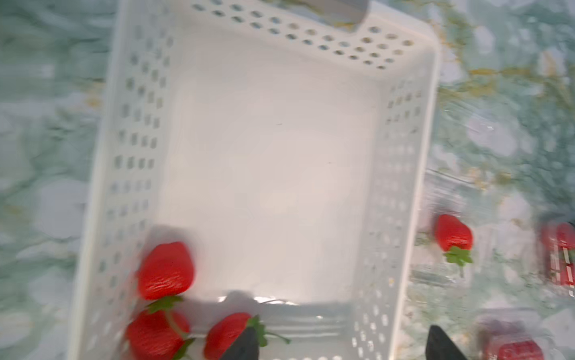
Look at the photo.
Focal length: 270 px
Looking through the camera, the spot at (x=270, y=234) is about 10.6 in away.
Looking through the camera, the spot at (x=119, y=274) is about 8.7 in away.
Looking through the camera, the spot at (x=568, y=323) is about 12.9 in away.
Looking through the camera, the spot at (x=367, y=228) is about 10.8 in away.
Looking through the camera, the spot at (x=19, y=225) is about 9.7 in away.
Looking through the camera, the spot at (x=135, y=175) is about 8.7 in away.
